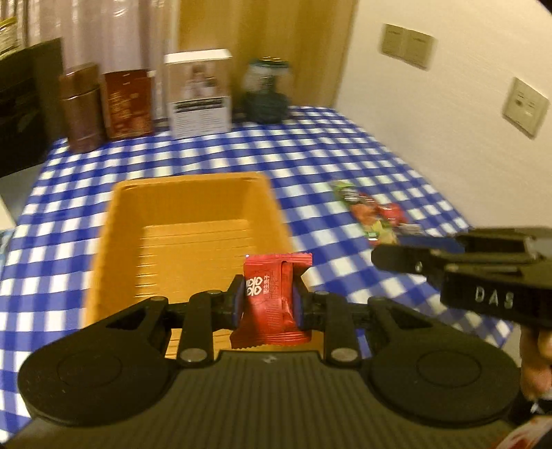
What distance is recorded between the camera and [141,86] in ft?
1.46

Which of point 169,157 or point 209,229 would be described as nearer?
point 209,229

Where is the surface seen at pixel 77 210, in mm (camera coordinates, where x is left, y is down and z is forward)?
(315, -12, 340)

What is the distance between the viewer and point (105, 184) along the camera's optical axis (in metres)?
0.40

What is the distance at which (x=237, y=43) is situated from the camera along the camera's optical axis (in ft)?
1.78

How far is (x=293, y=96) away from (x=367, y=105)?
226 millimetres

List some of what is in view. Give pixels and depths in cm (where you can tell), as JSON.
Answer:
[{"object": "red candy packet", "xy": [271, 301]}, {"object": "orange tray", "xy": [193, 221], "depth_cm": 35.8}]

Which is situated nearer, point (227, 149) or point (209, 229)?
point (209, 229)

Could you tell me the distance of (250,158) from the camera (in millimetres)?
501

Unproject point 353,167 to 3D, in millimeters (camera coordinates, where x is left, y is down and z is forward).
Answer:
(-181, -109, 525)

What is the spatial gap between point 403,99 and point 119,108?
26.47 inches

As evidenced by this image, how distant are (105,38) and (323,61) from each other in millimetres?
1158

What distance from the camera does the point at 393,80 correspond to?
0.54m

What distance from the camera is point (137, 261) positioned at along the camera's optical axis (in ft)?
0.98

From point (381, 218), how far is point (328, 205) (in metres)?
0.09

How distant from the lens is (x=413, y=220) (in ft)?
1.39

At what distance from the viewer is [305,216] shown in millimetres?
400

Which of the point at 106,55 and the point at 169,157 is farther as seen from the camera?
the point at 106,55
